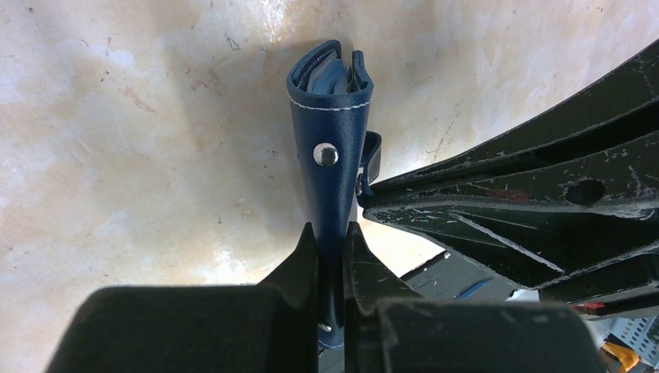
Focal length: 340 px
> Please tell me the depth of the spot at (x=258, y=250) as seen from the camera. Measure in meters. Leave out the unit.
0.171
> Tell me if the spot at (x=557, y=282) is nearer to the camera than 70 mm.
No.
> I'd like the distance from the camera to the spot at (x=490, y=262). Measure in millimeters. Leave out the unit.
145
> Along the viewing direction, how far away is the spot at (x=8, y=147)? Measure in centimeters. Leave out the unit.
10.5
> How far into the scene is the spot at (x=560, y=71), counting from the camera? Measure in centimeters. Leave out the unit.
23.3
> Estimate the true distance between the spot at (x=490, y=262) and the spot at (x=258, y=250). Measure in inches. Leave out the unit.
4.3
